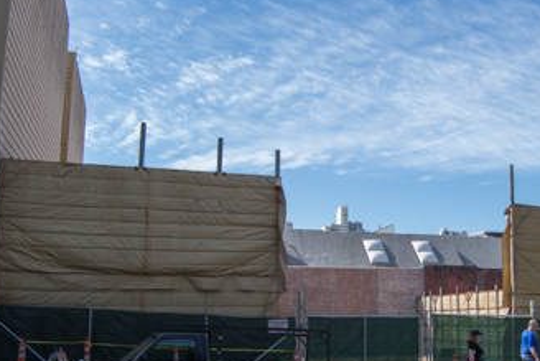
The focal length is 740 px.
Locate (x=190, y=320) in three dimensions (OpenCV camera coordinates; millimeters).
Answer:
(-1730, 3136, 16841)

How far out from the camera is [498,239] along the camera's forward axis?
176ft

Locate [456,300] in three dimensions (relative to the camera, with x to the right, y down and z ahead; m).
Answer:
(7.75, 5.01, 29.85)

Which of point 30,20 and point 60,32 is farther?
point 60,32

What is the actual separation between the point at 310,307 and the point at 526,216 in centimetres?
2652

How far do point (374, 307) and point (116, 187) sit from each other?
102 ft

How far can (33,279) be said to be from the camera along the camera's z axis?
17.1 metres

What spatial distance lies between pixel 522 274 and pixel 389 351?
228 inches

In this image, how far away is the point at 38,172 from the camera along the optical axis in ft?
57.2

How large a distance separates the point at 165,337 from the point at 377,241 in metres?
39.2

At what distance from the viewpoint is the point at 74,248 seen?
17386 mm

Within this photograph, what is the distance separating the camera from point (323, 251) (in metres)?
48.3

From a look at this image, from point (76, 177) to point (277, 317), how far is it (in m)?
5.59

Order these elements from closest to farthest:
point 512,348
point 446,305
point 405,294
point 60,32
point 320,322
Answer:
point 320,322, point 512,348, point 60,32, point 446,305, point 405,294

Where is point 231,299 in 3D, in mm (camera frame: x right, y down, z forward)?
(-870, 2810, 17688)

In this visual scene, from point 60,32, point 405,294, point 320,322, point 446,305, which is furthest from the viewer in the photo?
point 405,294

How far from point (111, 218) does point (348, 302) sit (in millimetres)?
30530

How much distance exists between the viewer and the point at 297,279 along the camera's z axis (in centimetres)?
4579

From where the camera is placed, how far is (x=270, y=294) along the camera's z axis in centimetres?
1791

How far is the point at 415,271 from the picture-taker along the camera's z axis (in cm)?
4694

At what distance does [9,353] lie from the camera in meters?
16.0

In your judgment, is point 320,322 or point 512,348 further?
point 512,348

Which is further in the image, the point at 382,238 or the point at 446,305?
the point at 382,238
